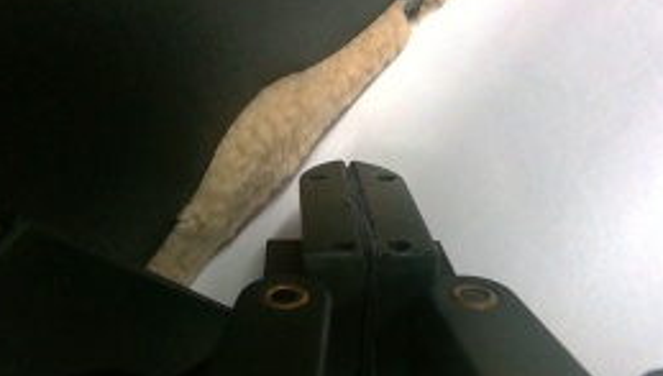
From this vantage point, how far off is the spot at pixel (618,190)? 111mm.
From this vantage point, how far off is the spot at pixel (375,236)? 80mm.
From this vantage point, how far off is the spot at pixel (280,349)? 61mm.
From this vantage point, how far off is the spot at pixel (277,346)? 62mm.
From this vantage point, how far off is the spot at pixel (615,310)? 102mm.
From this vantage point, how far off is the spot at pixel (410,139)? 125mm.
